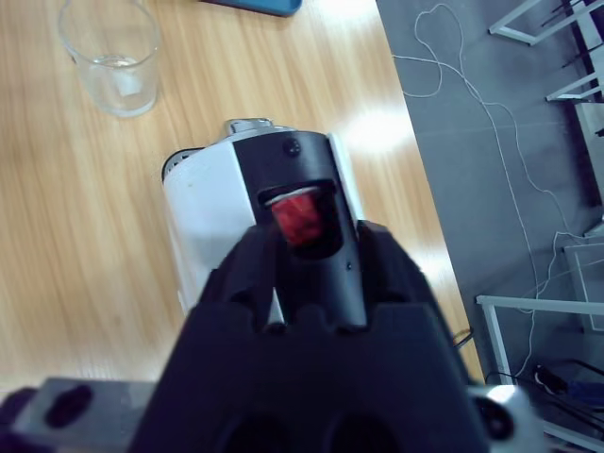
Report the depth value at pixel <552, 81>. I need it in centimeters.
approx. 247.7 centimeters
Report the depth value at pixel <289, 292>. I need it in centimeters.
approx. 12.7 centimeters
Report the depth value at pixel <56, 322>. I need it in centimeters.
approx. 24.1 centimeters
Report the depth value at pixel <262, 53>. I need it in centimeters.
approx. 35.9 centimeters
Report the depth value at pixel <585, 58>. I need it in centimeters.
approx. 287.4 centimeters
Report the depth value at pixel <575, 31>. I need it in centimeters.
approx. 287.5 centimeters
